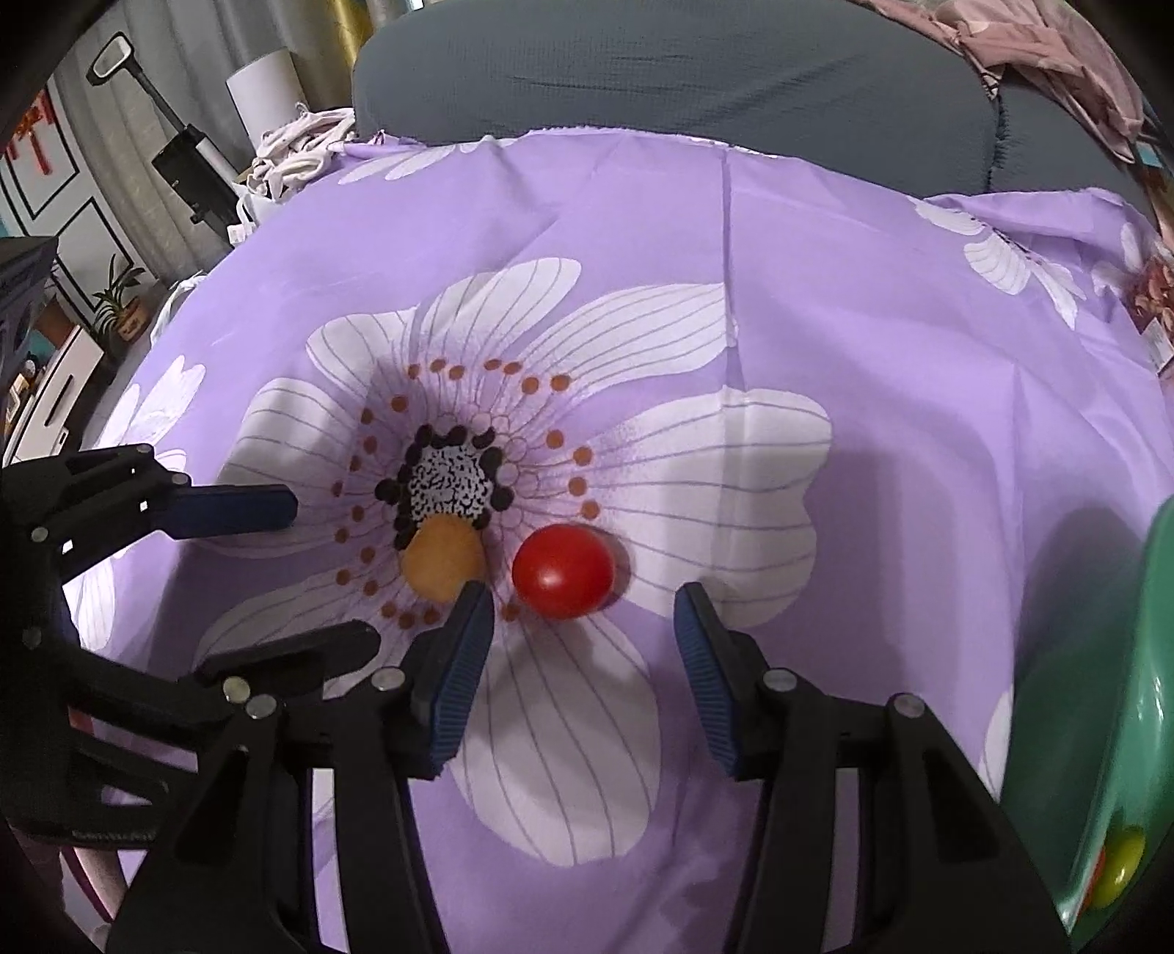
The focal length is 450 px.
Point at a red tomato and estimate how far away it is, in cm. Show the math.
Location: (563, 571)
Edges: (511, 571), (614, 571)
Apparent size = 614 − 511 = 103 px
Real size ≈ 2.9 cm
Distance = focal length × real size / apparent size = 450 × 2.9 / 103 = 12.7 cm
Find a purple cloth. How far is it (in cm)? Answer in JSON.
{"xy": [844, 294], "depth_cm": 18.7}
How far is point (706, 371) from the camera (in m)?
0.138
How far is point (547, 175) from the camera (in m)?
0.273
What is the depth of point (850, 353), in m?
0.165
